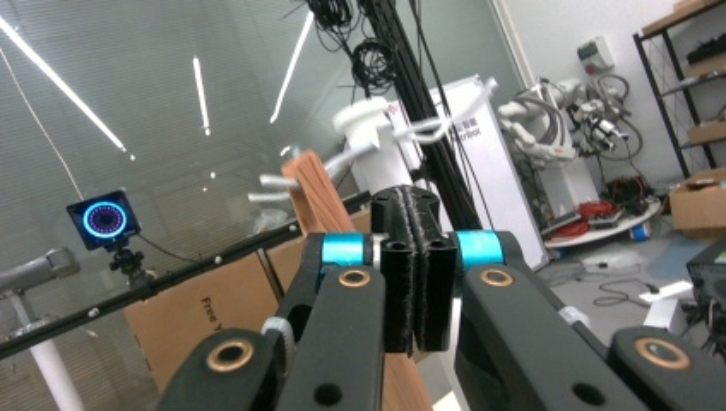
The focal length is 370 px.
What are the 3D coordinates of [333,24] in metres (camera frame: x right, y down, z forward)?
(-0.114, -0.670, 1.383)

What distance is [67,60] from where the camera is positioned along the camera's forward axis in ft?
8.23

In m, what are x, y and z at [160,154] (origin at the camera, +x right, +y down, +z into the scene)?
(-1.463, -0.356, 2.663)

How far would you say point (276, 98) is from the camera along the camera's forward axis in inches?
117.67

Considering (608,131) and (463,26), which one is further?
(463,26)

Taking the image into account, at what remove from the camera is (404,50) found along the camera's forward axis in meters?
1.37

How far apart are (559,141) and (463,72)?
3.537 feet

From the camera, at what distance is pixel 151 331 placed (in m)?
1.72

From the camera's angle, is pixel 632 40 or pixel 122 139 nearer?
pixel 122 139

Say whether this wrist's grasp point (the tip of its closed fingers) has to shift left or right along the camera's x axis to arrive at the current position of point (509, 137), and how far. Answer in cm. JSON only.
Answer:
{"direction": "right", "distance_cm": 106.7}

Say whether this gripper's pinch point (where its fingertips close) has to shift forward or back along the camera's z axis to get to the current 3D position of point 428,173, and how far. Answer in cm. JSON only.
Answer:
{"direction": "forward", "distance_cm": 131.7}

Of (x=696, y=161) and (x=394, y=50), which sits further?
(x=696, y=161)

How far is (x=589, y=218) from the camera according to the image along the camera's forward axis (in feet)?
8.74

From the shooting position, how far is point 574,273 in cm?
240.9

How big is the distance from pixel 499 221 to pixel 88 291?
2.74 m

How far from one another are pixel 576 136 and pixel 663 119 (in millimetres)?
546

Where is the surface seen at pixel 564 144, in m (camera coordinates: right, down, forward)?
(1.466, -0.437, 2.705)

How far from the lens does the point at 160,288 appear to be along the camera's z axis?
3.656 ft

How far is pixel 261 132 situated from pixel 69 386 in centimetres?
194.2

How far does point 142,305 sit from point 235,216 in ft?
3.74

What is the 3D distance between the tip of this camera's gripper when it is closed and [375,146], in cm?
5.4

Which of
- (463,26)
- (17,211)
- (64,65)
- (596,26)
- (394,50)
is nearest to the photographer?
(394,50)

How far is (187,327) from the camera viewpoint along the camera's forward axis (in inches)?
69.76

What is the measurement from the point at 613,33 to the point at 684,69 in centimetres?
56.9

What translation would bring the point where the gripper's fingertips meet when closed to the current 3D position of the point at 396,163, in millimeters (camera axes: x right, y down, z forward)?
(5, -24, 49)

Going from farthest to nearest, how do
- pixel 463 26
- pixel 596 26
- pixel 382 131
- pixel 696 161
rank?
pixel 463 26 > pixel 596 26 > pixel 696 161 > pixel 382 131

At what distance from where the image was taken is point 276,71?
3.01 meters
